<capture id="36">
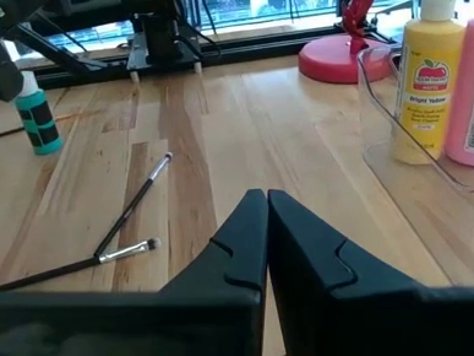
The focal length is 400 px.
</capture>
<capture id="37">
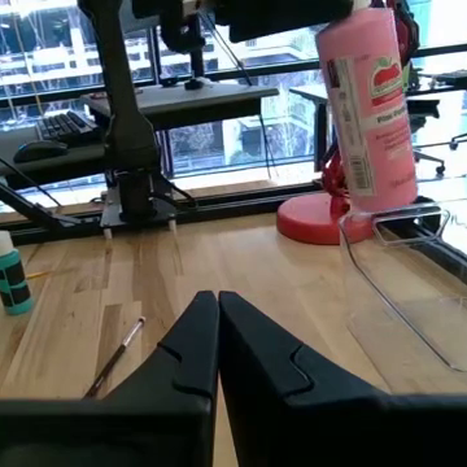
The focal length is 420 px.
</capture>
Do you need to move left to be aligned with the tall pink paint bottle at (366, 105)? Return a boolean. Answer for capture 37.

false

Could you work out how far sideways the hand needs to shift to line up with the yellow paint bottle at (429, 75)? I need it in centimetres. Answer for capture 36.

It's 16.2 centimeters to the right.

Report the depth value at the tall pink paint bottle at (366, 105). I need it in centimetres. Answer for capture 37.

Around 28.3 centimeters.

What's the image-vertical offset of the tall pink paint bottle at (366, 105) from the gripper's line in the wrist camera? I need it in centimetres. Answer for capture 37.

Jog 3.8 centimeters up.

